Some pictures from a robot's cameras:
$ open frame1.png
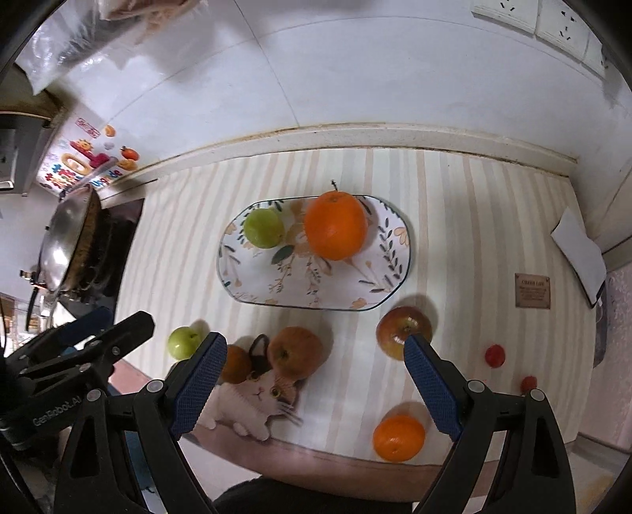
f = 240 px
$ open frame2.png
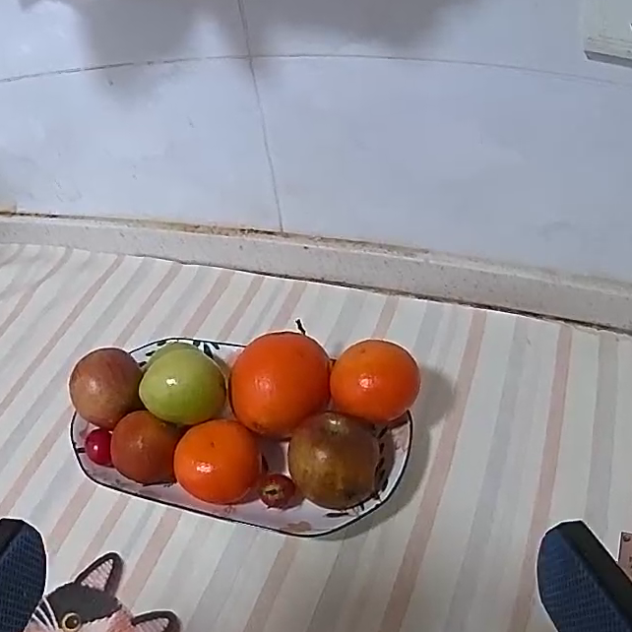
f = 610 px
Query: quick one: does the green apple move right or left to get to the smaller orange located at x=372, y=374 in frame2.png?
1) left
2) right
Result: 2
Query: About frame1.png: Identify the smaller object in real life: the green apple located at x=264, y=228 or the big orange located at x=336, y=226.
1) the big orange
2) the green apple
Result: 2
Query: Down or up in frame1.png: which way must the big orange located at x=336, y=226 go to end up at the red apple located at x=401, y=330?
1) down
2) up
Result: 1
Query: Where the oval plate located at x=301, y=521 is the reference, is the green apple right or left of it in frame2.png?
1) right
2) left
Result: 2
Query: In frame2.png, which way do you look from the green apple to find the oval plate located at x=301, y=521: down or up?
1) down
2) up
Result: 1
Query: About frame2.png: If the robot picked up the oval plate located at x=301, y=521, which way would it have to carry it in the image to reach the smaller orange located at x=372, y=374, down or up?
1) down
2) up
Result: 2
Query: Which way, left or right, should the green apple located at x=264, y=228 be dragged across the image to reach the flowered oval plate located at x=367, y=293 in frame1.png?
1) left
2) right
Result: 2
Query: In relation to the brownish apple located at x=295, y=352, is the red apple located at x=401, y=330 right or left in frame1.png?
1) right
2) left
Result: 1
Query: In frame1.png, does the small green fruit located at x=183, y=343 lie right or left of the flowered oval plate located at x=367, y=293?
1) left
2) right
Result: 1
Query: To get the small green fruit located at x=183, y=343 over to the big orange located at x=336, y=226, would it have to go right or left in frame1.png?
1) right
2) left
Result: 1
